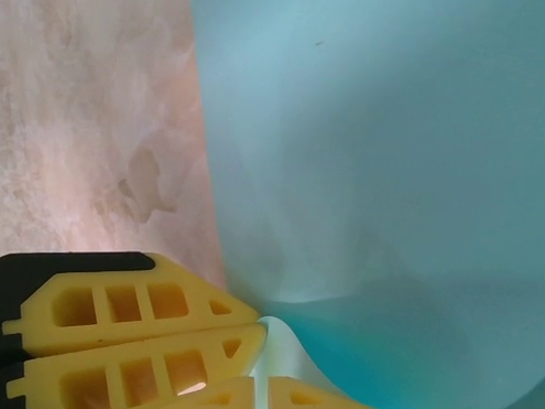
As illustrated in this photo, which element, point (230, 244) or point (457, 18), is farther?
point (230, 244)

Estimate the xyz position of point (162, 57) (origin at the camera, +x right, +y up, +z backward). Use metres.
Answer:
(-0.035, 0.046, -0.138)

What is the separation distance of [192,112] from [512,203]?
92 mm

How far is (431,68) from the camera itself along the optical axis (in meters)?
0.08

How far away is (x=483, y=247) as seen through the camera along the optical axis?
76mm

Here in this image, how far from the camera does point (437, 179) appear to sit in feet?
0.26

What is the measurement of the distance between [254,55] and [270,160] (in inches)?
1.01

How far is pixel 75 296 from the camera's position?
101 millimetres

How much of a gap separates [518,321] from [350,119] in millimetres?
49

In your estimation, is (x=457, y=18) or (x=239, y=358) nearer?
(x=457, y=18)

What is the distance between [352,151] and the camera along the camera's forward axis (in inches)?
3.66

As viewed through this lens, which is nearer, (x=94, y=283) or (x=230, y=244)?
(x=94, y=283)

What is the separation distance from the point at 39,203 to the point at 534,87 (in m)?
0.30

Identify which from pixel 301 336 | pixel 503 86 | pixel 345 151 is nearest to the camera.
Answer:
pixel 503 86

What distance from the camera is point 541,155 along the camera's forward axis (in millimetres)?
67

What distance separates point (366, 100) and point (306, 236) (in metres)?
0.04

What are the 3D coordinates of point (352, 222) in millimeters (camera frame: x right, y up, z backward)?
(18, -4, -96)

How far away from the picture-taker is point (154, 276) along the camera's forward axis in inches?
4.42

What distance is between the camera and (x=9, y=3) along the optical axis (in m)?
0.24

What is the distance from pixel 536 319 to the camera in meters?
0.07

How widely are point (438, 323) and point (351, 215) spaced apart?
0.094ft

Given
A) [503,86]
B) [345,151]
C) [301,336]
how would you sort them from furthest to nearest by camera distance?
[301,336] > [345,151] > [503,86]

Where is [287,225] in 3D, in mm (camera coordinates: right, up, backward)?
(4, -5, -112)
